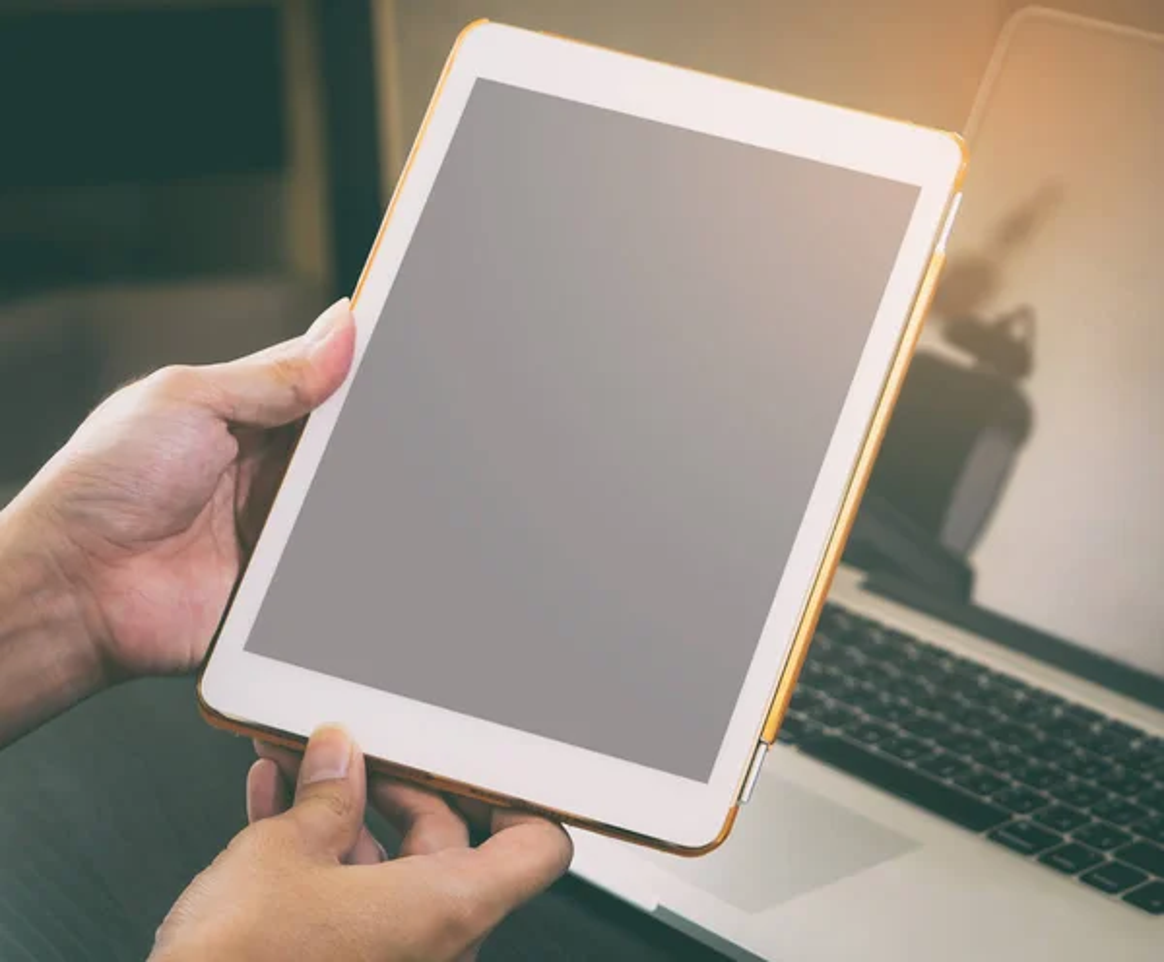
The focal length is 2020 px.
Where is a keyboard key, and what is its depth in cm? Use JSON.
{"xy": [906, 784], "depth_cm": 77.4}
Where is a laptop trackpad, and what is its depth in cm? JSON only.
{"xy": [788, 848], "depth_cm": 73.7}
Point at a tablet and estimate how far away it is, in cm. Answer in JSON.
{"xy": [590, 437], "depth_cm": 72.4}
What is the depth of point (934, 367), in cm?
90.5
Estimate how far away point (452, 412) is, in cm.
73.2
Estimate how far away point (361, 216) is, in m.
1.10
